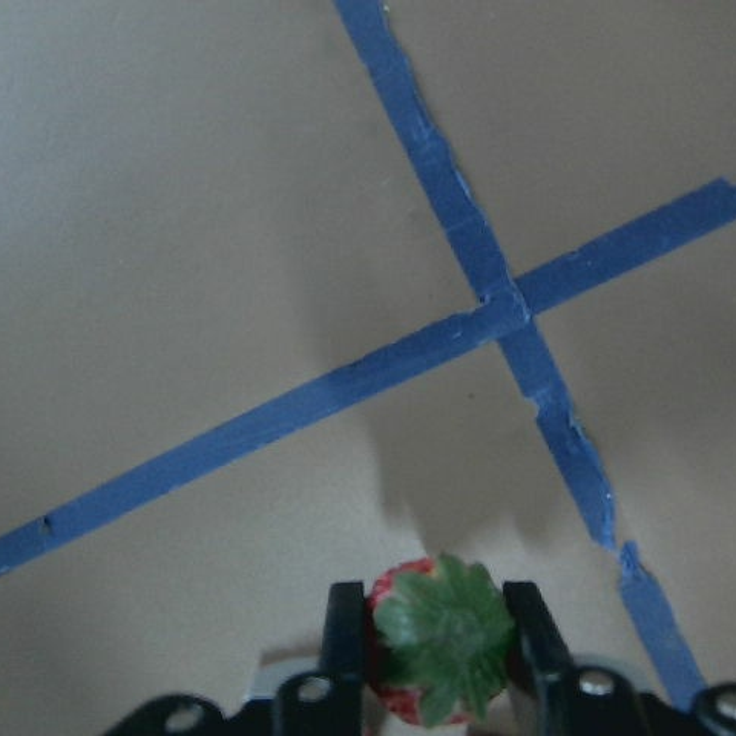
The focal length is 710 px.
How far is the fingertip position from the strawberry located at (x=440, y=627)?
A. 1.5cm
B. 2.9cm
B. 2.9cm
